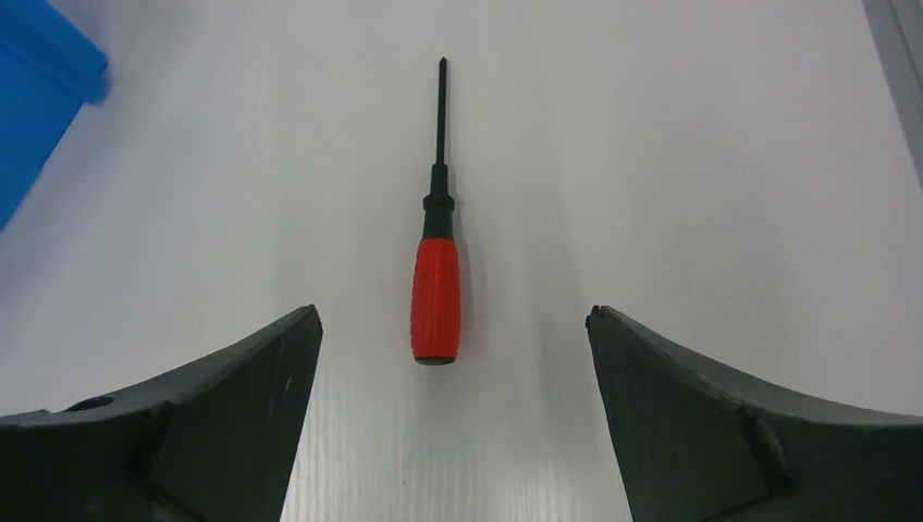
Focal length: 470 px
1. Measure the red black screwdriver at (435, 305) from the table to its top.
2.2cm
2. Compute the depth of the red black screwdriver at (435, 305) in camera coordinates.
20.5cm
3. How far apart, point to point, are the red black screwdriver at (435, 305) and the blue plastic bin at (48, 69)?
22.6cm
